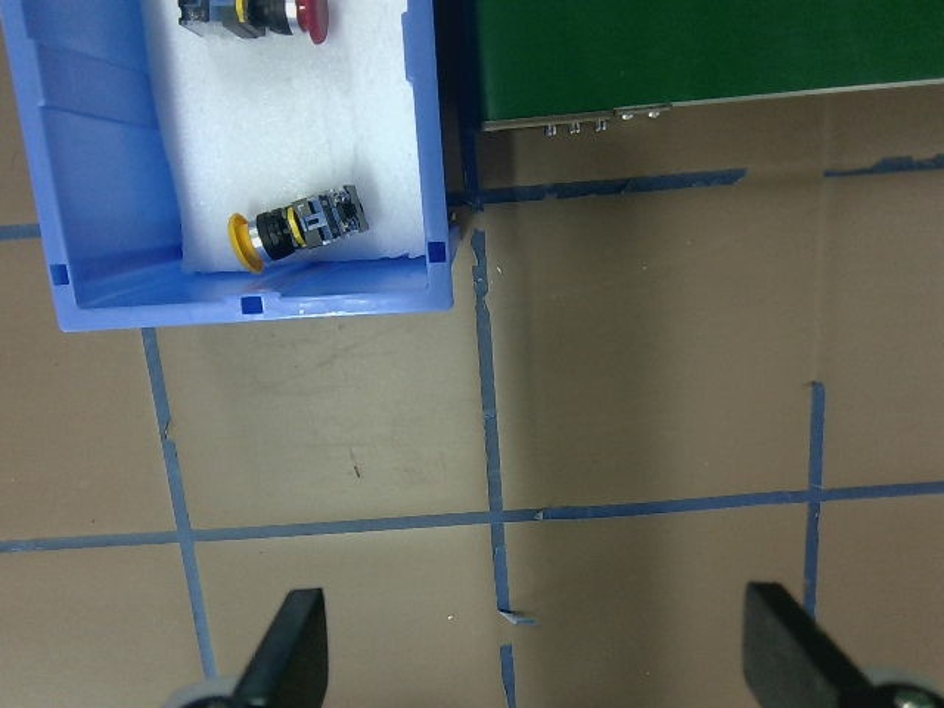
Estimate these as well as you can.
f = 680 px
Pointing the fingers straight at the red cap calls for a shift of 10.7 cm left and 22.4 cm up.
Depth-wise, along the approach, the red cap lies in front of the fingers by 26.0 cm.
